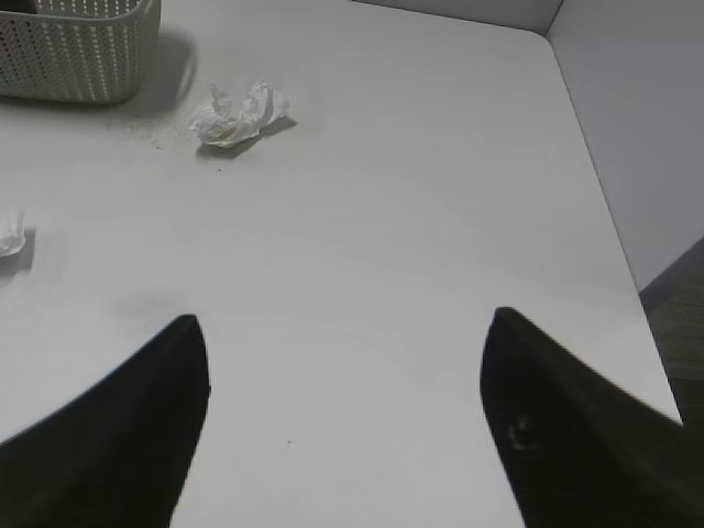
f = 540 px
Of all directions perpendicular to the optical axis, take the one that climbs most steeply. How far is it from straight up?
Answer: 54°.
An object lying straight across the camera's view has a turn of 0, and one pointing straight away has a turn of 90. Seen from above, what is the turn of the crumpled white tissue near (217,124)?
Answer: 49°.
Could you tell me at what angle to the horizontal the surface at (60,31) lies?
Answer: 87°.
